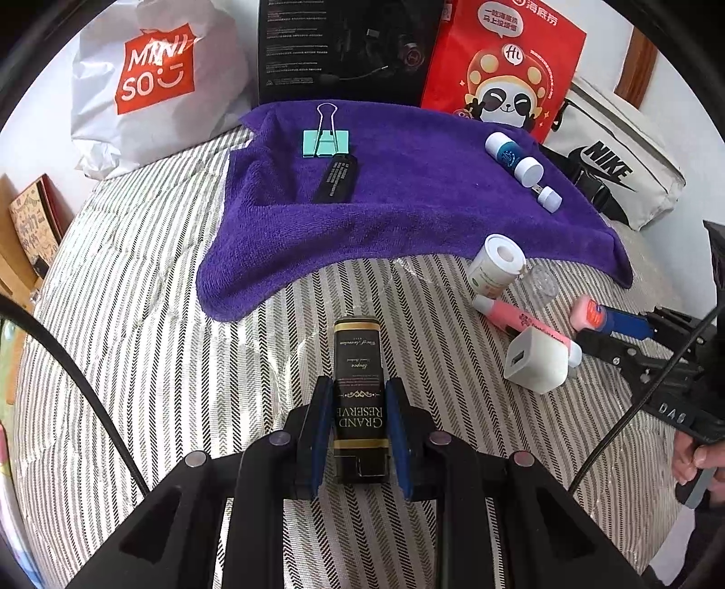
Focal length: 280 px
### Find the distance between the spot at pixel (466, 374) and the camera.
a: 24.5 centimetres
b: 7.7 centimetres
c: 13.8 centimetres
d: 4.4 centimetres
c

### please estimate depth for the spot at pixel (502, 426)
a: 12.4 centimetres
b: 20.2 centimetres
a

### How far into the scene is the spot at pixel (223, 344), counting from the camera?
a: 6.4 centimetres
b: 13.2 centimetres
b

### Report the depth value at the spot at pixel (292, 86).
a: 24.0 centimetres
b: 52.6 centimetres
a

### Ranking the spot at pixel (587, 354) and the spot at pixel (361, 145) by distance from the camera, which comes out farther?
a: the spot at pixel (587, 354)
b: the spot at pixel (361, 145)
b

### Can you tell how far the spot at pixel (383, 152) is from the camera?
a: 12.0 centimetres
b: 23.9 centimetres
b

